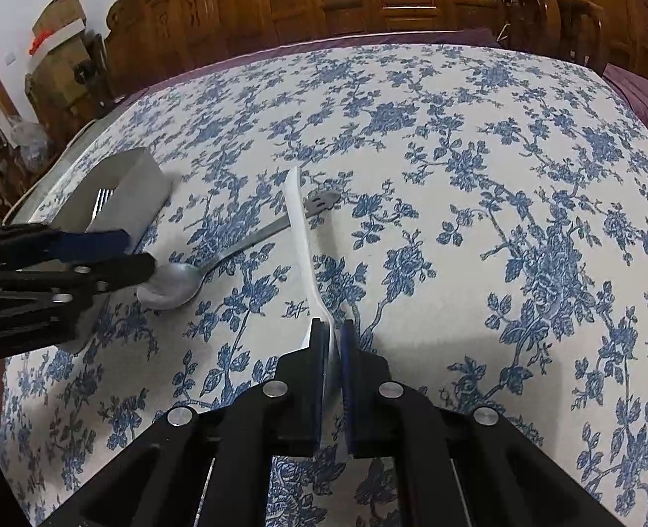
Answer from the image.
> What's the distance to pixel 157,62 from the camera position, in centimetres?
That's 119.7cm.
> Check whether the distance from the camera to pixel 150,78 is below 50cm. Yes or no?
no
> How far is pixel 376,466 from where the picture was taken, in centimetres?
Pixel 376,466 sits about 11.6cm away.
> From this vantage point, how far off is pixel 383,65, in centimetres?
Depth: 36.7cm.
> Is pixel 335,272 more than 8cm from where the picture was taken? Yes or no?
yes
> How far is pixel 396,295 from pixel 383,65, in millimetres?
Straight line: 365mm.
